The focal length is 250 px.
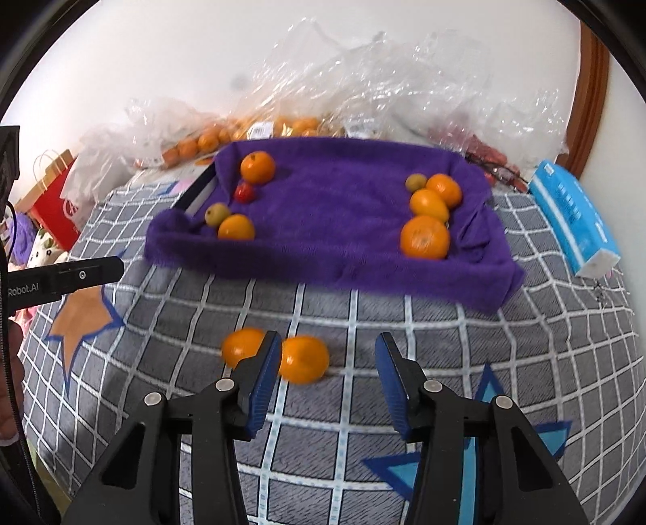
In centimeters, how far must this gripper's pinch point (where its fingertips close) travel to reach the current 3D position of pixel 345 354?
4.2

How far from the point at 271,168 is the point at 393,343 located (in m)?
0.254

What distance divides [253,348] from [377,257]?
0.332 feet

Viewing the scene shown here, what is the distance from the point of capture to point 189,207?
0.821 feet

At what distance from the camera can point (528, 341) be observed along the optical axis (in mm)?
145

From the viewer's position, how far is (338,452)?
0.121 meters

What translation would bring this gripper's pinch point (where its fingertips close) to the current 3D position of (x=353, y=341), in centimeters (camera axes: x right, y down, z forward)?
(1.7, 1.0, 4.1)

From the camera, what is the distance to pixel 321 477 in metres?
0.108

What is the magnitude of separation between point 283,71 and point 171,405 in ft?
1.425

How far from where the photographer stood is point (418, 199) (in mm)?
221

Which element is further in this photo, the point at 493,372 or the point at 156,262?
the point at 156,262

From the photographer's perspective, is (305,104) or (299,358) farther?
(305,104)

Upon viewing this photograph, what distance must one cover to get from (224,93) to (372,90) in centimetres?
31.1

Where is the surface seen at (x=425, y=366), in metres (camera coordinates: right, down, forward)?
(0.066, 0.062, 0.153)

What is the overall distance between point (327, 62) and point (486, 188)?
1.003 feet

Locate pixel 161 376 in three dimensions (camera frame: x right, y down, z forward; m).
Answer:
(-0.129, 0.078, 0.149)

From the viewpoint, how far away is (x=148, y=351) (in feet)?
0.529

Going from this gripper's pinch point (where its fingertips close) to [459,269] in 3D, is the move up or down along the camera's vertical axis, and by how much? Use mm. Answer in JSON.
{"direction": "up", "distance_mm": 41}

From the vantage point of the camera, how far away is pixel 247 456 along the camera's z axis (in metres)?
0.117

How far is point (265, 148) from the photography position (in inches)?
12.15

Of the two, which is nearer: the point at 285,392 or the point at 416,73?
the point at 285,392

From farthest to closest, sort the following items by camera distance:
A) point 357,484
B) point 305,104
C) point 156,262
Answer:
point 305,104 → point 156,262 → point 357,484

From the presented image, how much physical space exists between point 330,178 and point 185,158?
299 millimetres

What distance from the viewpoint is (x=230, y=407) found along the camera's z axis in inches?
2.70

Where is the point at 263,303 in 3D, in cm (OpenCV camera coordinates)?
(-5.2, 2.2, 19.3)

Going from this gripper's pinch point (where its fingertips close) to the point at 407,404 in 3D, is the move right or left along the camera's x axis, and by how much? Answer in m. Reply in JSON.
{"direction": "right", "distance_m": 0.024}

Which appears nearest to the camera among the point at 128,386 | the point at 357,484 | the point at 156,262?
the point at 357,484
